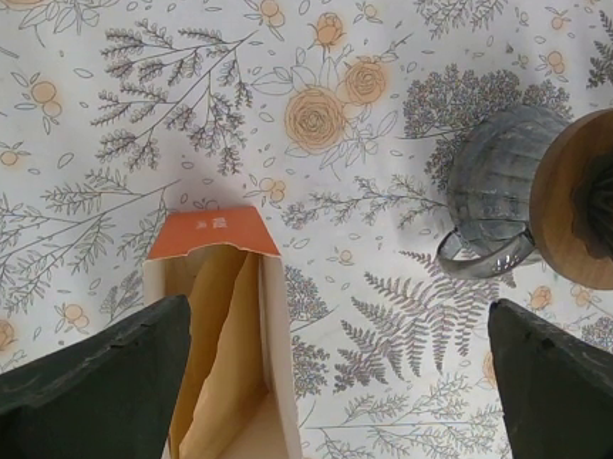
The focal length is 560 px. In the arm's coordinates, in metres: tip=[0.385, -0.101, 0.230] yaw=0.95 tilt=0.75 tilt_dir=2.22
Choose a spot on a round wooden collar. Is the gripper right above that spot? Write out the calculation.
Round wooden collar: at (605, 137)
Where the gripper would land: (280, 250)
Offset right in the picture: about 0.172 m
Offset up in the picture: about 0.052 m
Picture right, in the arm's axes = (cos(yaw), sin(yaw)) = (cos(0.95), sin(0.95)) = (0.582, 0.813)
Picture up, in the arm's axes = (-sin(yaw), cos(yaw)) = (-0.813, 0.582)
Move = offset right * picture right + offset up * picture up = 0.172 * (0.582, 0.813) + 0.052 * (-0.813, 0.582) = (0.058, 0.170) m
Target = tip + move = (0.385, -0.101) + (0.058, 0.170) = (0.443, 0.069) m
Distance to move = sqrt(0.058^2 + 0.170^2) = 0.180 m
Lined up (within 0.02 m)? 0.180 >= 0.02, so no
